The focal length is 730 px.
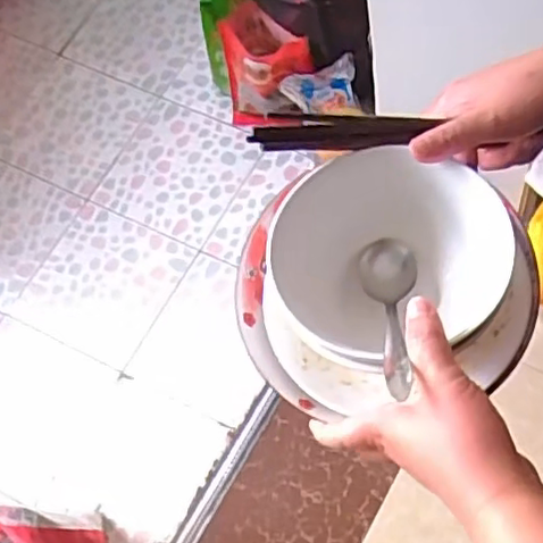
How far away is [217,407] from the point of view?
147.7 centimetres

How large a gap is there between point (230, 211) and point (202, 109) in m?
0.274

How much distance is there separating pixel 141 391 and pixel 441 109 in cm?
121.4

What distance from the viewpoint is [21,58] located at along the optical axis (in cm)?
199.9

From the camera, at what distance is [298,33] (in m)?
1.503

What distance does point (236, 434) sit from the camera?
4.719 feet

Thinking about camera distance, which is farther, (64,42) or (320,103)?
(64,42)

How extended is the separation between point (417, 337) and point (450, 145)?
4.98 inches

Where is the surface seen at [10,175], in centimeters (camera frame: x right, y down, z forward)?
(-59.4, -22.0, 183.7)

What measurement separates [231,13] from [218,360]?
0.703 meters

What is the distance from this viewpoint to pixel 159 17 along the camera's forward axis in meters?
1.939

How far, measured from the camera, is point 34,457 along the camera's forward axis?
1567 mm

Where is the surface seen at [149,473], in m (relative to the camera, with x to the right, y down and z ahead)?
(-0.239, 0.405, 1.492)

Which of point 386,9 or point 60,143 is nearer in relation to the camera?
point 386,9

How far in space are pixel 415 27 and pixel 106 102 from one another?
977 millimetres

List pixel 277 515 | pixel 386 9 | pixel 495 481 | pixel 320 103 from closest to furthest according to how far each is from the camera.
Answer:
pixel 495 481
pixel 386 9
pixel 277 515
pixel 320 103

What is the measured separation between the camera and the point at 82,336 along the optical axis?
1.651m

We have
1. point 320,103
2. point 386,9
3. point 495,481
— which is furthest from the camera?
point 320,103

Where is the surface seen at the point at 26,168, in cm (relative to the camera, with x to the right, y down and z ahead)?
(-55.9, -23.6, 183.6)

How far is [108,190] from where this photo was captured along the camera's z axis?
1.780 metres

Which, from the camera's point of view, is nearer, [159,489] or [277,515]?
[277,515]

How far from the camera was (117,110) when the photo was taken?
6.130ft

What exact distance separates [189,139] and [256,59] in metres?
0.345
